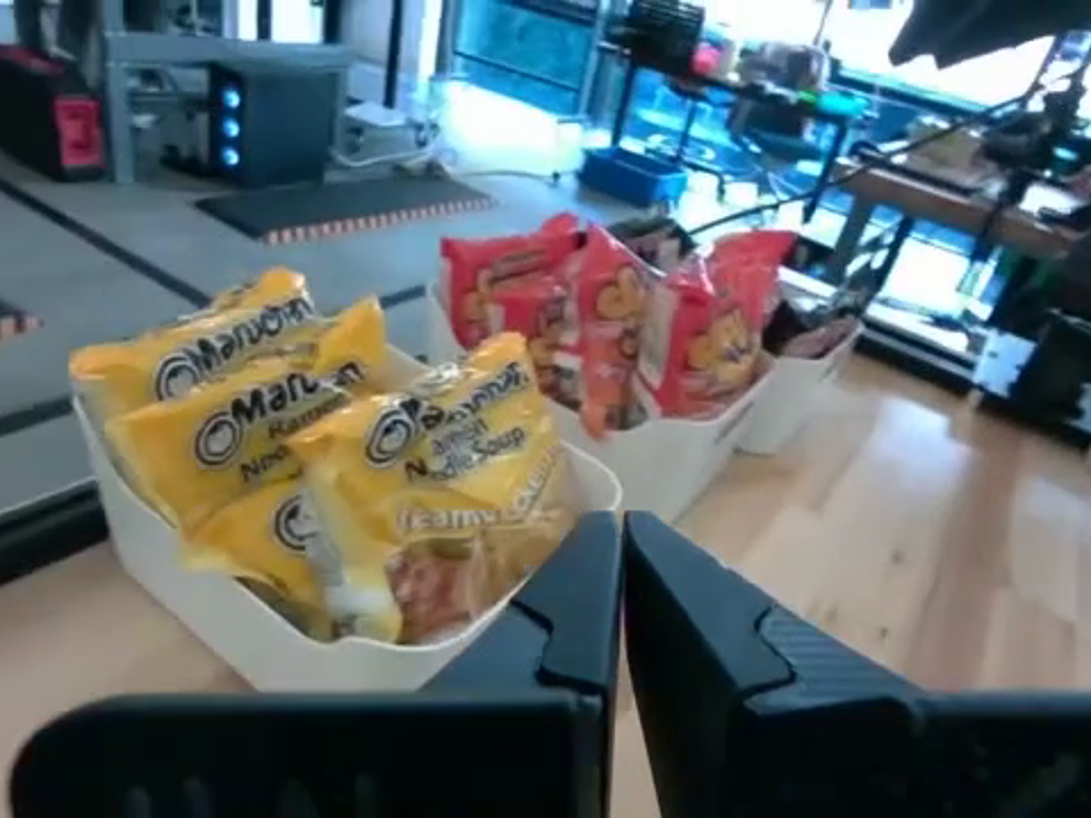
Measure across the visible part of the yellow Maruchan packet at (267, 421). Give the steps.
Physical size ≈ 4.6 cm
Edge pixels: (240, 366), (291, 471)
Size in the image = √((291 − 240)² + (471 − 366)²) = 117 px
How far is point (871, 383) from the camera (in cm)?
68.6
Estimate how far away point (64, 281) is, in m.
2.342
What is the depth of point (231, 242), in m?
2.913
